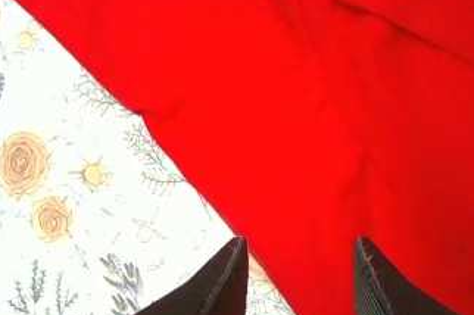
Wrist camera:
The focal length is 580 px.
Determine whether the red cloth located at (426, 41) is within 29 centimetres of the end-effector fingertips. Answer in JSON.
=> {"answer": true}
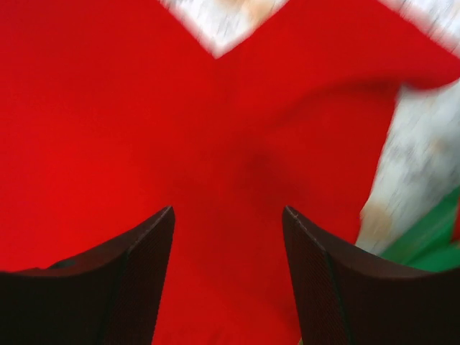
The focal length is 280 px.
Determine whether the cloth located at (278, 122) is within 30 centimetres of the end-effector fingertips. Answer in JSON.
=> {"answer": true}
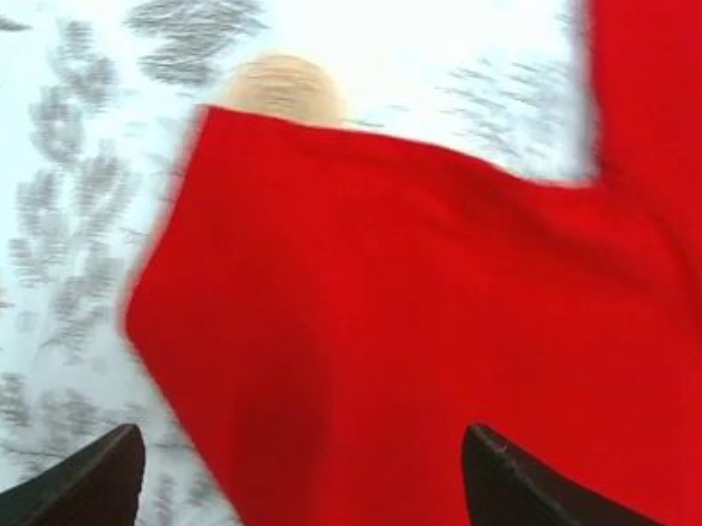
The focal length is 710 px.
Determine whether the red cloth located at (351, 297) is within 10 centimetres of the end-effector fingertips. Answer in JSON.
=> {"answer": true}
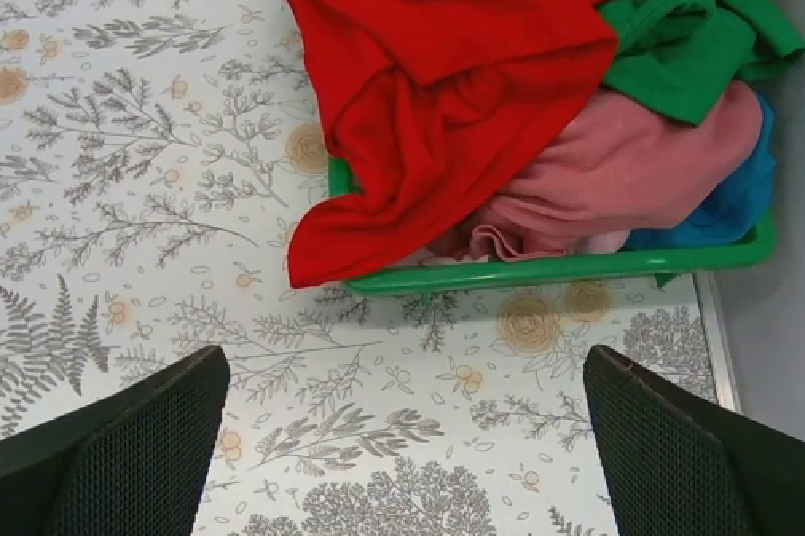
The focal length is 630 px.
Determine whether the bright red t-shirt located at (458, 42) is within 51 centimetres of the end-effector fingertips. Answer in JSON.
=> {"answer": true}
